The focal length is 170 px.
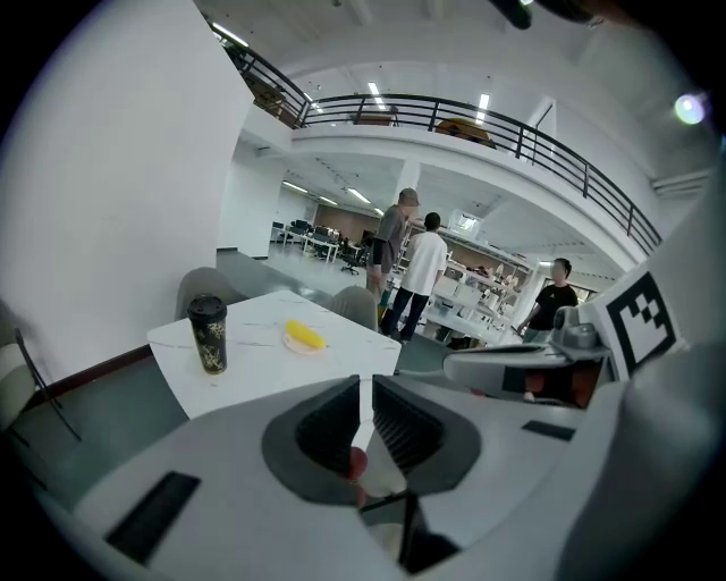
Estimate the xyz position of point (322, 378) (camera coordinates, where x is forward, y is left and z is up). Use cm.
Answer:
(45.9, 11.8, -25.3)

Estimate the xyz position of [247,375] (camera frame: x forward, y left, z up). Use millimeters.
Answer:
(377, 306, -221)

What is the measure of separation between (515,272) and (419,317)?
1869 mm

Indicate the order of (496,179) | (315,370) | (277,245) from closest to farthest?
(315,370) → (496,179) → (277,245)

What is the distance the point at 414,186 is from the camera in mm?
2134

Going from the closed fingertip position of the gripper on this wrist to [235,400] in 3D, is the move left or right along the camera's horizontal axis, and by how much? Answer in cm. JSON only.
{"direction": "left", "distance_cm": 30.3}

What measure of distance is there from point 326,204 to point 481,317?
17.335ft

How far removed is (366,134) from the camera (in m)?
2.026

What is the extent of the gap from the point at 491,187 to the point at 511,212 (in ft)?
3.127

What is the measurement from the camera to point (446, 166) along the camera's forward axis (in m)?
1.851

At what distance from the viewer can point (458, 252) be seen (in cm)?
437.9

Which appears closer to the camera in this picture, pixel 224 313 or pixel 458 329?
pixel 224 313

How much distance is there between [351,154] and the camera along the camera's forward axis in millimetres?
2418

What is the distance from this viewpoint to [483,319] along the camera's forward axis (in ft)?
8.350

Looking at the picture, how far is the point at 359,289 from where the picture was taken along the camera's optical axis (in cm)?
120.4

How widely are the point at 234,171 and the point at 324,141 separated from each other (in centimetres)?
228.2

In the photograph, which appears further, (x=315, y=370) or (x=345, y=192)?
(x=345, y=192)

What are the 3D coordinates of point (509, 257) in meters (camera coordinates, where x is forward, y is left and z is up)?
(1.879, -1.972, 0.467)

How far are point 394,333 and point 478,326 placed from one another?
61.01 inches

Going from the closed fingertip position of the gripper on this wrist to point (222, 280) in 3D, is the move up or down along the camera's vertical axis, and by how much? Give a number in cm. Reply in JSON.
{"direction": "up", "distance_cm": 11.3}

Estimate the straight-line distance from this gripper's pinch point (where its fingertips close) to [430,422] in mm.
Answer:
56

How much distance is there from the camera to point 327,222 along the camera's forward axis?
5.373 metres

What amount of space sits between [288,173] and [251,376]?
6004 millimetres

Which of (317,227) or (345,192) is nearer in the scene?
(345,192)

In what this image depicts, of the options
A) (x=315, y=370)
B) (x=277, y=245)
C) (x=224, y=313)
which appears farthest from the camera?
(x=277, y=245)

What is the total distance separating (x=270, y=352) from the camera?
48.1cm

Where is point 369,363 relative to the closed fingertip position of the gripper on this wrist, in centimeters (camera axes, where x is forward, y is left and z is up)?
(47.2, -1.2, -20.4)
